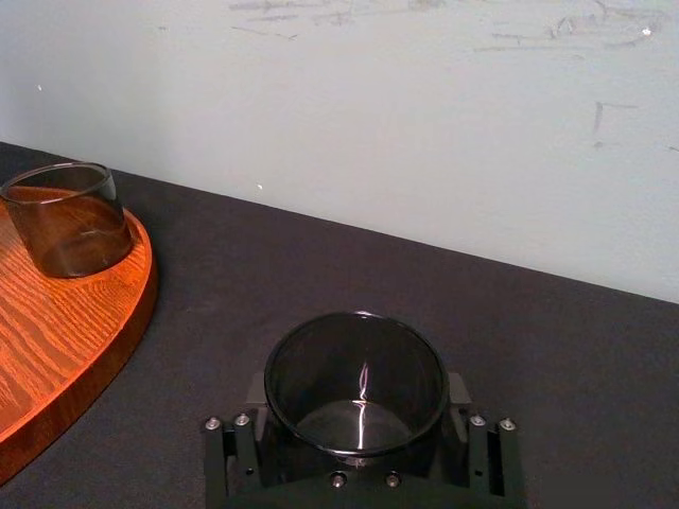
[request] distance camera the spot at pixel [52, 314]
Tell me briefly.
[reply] About 265 millimetres.
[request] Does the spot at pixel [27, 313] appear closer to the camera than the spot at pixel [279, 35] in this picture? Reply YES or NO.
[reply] YES
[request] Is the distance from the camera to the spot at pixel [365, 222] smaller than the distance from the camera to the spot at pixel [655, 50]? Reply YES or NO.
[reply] NO
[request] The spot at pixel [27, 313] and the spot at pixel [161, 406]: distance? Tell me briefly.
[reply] Estimated: 130 millimetres.
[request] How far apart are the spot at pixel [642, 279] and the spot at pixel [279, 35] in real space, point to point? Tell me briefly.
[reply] roughly 318 millimetres
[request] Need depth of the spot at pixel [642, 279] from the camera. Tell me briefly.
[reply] Looks like 290 millimetres.
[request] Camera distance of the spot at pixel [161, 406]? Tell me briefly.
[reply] Maybe 212 millimetres.
